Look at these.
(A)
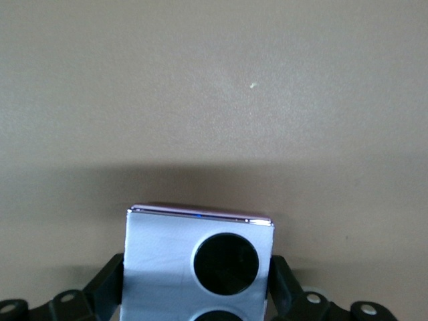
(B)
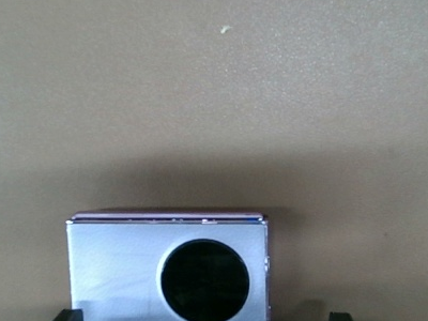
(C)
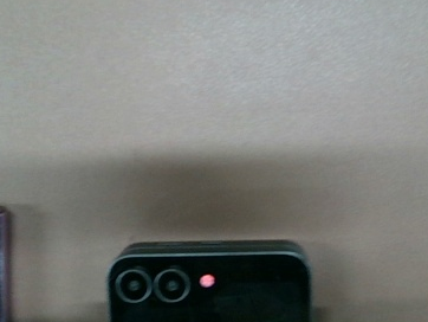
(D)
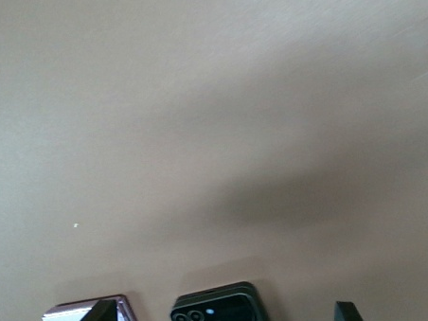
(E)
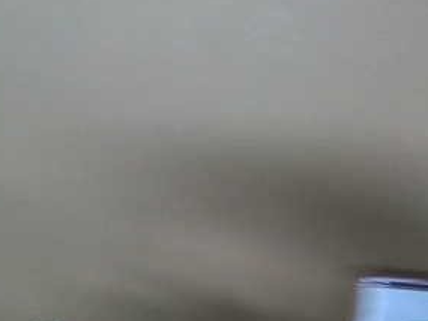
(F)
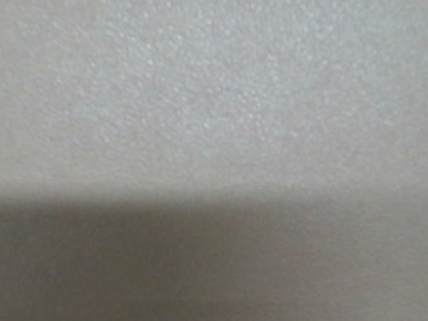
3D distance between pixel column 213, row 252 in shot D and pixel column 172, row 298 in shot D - 0.060 m.
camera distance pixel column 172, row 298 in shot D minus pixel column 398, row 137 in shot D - 0.082 m.
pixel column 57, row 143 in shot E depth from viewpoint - 0.243 m.
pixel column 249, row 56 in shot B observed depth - 0.155 m.
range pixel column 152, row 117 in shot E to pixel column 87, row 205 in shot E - 0.045 m.
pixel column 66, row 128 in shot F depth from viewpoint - 0.135 m.
